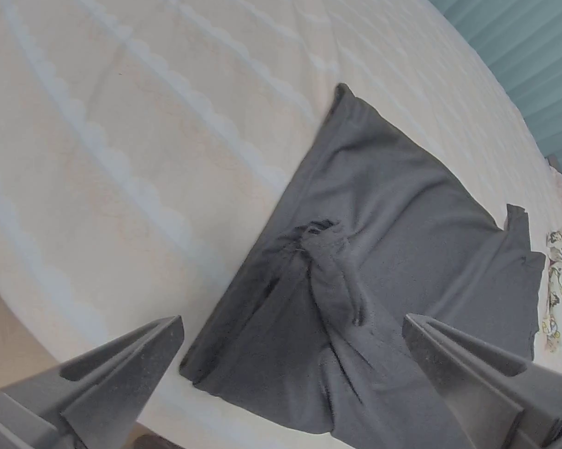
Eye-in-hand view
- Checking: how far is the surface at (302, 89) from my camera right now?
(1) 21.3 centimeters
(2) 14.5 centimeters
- 1
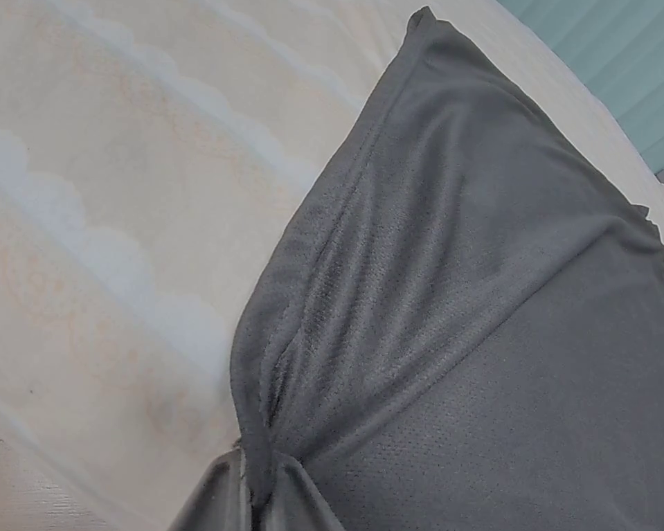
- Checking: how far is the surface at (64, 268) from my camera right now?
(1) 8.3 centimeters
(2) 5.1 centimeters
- 1
